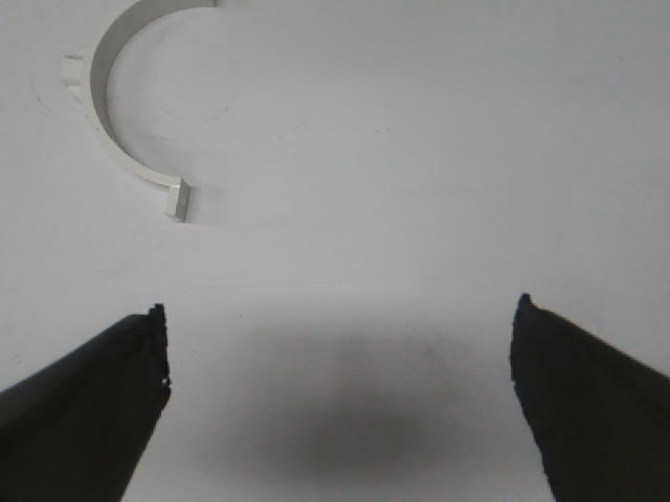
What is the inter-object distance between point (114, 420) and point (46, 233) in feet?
0.770

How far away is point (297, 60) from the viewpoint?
0.308 metres

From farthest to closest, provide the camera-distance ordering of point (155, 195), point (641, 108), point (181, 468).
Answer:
point (641, 108), point (155, 195), point (181, 468)

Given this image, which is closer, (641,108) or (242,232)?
(242,232)

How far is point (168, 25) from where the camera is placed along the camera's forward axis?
1.012 ft

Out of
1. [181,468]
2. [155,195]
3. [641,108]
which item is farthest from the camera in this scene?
[641,108]

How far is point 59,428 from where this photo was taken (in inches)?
2.76

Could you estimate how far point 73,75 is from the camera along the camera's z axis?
0.297 metres

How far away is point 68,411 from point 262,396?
21.2cm

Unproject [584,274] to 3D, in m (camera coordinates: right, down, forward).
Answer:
(0.141, 0.027, 0.293)

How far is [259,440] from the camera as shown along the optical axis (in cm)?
27.1

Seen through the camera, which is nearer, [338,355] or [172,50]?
[338,355]

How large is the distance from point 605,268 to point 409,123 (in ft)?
0.455

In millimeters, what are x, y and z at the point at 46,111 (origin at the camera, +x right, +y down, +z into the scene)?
(-165, -67, 296)

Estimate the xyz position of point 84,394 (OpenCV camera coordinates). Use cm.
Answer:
(-3.7, 2.4, 7.6)

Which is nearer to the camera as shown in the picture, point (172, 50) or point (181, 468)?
point (181, 468)

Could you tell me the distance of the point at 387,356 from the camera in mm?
281

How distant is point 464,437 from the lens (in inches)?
10.85

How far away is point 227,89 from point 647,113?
0.252 meters

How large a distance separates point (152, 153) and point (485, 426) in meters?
0.238

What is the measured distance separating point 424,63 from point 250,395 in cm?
21.7

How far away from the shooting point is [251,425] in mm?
272

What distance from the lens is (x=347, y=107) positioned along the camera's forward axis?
1.000ft
